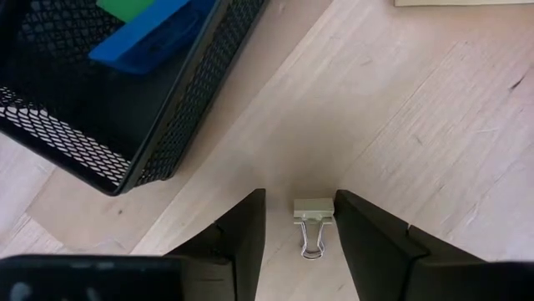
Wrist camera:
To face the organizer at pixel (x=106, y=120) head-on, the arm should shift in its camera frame up.
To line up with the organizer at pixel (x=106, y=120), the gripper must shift left.
